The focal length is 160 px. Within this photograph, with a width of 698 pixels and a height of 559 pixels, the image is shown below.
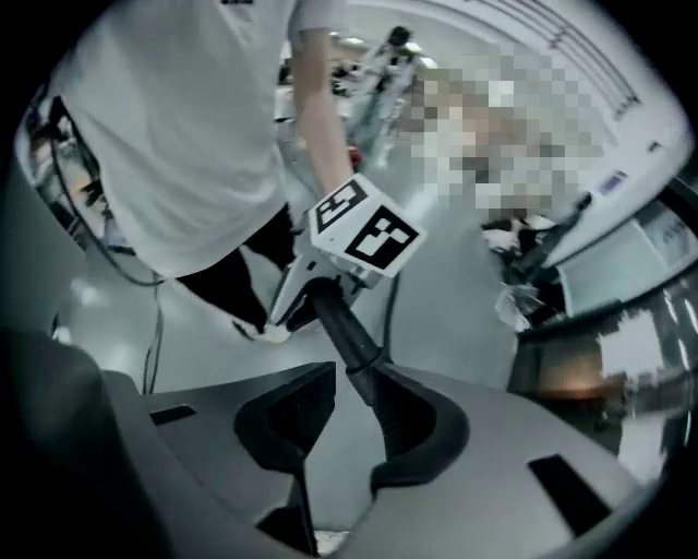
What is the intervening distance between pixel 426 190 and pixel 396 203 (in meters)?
0.767

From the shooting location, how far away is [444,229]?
5.864ft

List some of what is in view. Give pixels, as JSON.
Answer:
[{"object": "hose tube", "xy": [347, 329]}]

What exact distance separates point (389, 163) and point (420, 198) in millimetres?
765

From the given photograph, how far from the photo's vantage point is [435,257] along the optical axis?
156.9 cm

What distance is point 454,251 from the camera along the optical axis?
1689 mm

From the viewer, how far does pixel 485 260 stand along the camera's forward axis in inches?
71.87

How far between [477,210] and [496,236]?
0.753 meters

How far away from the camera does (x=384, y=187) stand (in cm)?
179.5

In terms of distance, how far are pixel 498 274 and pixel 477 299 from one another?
29.93 inches

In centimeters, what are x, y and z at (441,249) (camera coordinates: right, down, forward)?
(94.3, -35.1, 163.5)

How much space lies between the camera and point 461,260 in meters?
1.671

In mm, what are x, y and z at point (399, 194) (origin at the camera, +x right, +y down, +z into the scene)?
(557, -1047, 1810)

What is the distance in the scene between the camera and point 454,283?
1520 millimetres

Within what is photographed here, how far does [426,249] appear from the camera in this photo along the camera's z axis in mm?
1573
